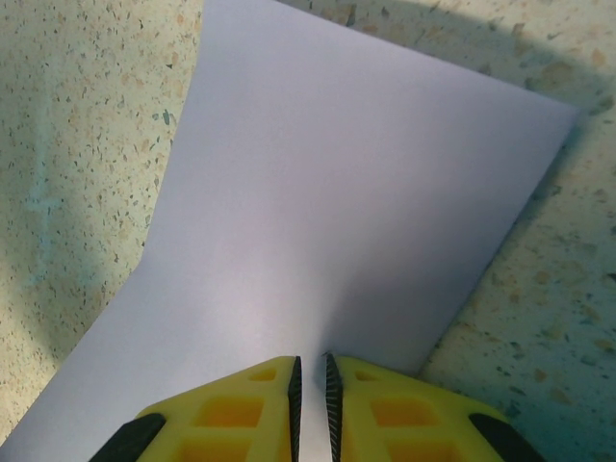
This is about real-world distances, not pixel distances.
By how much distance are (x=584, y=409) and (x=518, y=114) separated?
0.054m

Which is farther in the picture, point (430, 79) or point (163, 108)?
point (163, 108)

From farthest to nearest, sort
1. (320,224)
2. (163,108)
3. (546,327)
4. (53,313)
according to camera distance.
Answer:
(53,313) → (163,108) → (320,224) → (546,327)

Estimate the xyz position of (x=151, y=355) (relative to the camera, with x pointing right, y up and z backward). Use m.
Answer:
(-0.058, -0.045, -0.138)

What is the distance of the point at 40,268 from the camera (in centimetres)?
18.7

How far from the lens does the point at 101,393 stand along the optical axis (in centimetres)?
16.2

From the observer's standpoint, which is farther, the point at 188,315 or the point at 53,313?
the point at 53,313

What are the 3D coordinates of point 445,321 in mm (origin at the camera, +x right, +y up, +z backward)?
(28, -18, -79)

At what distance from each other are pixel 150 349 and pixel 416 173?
0.115m

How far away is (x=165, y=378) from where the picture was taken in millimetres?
135

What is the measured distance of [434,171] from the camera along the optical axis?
0.077m

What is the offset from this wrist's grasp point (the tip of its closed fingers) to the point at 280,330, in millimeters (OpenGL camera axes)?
(-9, 8, -10)

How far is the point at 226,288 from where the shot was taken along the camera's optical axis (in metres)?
0.113

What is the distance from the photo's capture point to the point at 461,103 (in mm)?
73

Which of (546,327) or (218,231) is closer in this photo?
(546,327)

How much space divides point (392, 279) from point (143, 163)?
0.097 meters

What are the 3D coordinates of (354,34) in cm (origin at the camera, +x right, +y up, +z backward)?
(1.0, 4.5, -8.4)

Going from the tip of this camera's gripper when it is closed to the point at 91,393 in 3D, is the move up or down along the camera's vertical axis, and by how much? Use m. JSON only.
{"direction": "down", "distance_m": 0.037}

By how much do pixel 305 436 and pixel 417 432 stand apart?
0.053 metres

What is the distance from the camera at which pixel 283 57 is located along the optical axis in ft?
0.312

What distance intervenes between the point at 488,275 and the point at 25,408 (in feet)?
0.854

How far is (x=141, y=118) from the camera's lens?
130 millimetres

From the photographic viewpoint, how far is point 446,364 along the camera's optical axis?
0.260 ft

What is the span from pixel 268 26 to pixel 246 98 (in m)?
0.019

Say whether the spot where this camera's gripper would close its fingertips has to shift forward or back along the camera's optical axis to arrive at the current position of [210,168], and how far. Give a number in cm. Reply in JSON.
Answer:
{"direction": "forward", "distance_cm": 2.0}

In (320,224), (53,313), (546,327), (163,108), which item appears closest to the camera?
(546,327)

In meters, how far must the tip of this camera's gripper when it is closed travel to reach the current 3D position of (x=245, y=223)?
0.044
